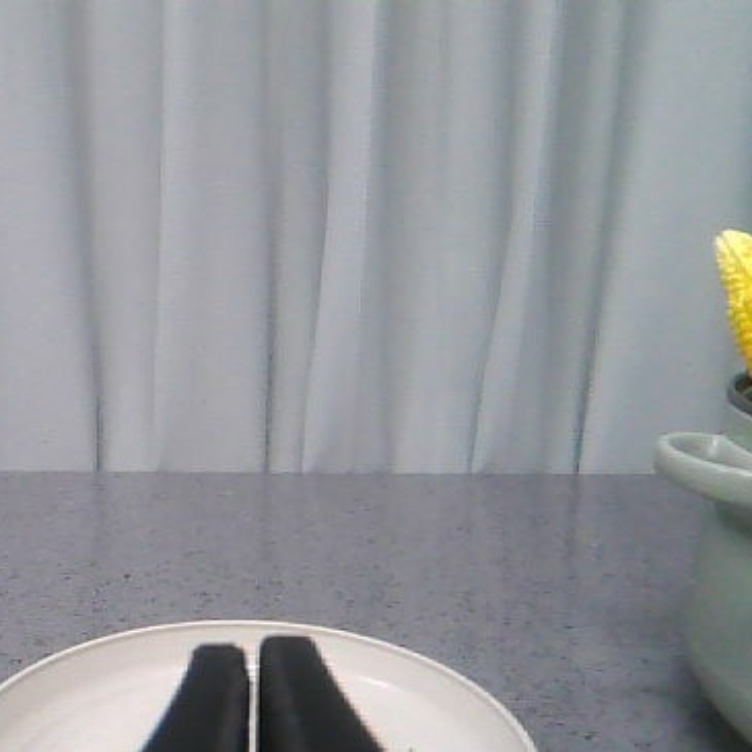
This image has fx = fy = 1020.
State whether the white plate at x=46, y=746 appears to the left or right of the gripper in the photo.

Left.

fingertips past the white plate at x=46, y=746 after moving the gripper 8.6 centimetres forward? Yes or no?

No.

